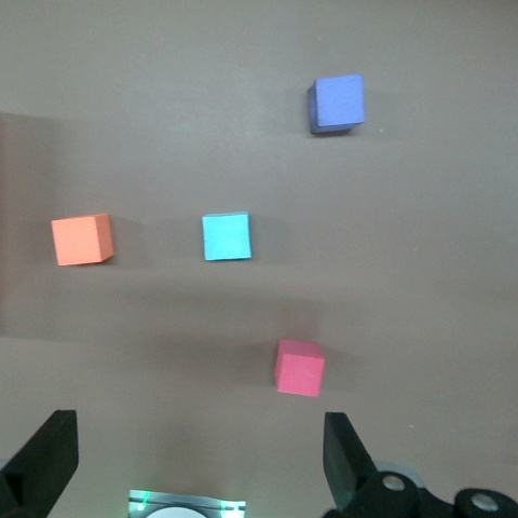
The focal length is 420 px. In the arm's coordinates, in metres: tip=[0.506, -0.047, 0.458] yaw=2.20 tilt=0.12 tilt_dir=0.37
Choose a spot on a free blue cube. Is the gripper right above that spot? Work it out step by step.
Free blue cube: pixel (227, 231)
Spot straight below the gripper: (230, 248)
Error right in the image ≈ -0.004 m
Error up in the image ≈ 0.023 m
Image right, in the arm's axes = (cos(yaw), sin(yaw)) = (cos(2.20), sin(2.20)) = (-0.589, 0.808)
Image up, in the arm's axes = (-sin(yaw), cos(yaw)) = (-0.808, -0.589)
Move = error right × image right + error up × image up = -0.004 × (-0.589, 0.808) + 0.023 × (-0.808, -0.589) = (-0.016, -0.017) m
Goal = tip + move = (0.506, -0.047) + (-0.016, -0.017) = (0.490, -0.064) m
Distance to move = √((-0.016)² + (-0.017)²) = 0.023 m
Lined up (within 0.02 m)? 0.023 ≥ 0.02, so no
